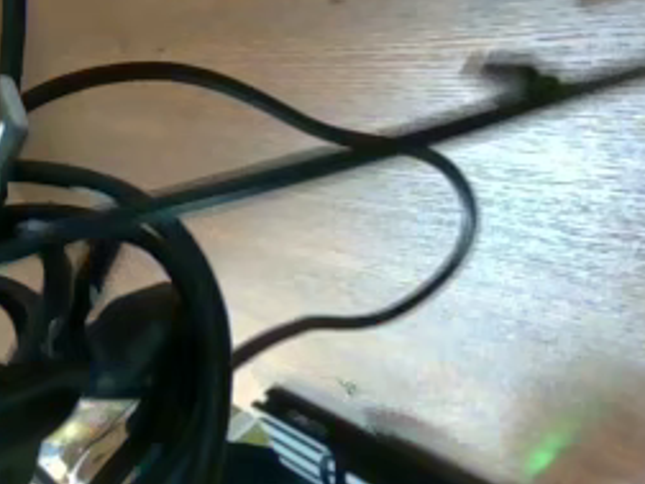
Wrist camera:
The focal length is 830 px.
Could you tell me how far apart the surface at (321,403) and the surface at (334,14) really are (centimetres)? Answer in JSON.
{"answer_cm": 31.2}
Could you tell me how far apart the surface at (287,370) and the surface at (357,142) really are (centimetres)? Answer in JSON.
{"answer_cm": 26.2}
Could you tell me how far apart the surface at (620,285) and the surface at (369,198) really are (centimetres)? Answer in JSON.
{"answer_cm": 10.8}
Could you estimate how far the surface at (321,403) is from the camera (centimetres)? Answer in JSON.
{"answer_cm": 55.3}
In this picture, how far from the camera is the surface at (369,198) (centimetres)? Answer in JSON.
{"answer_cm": 36.0}
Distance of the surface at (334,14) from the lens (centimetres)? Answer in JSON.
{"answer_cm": 30.3}
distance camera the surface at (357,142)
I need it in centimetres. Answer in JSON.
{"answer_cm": 33.2}
